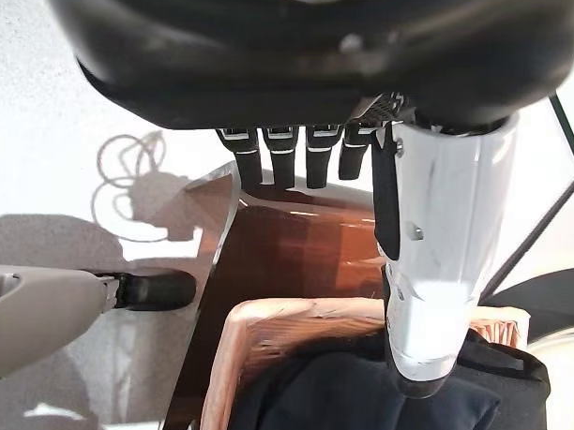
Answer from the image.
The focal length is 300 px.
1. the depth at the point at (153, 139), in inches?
16.7 in
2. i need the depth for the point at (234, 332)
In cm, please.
15.5 cm
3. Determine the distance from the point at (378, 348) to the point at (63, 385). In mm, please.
387 mm
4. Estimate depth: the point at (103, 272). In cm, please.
38.6 cm
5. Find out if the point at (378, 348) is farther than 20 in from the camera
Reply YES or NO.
NO
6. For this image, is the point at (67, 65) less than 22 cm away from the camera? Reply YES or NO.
NO
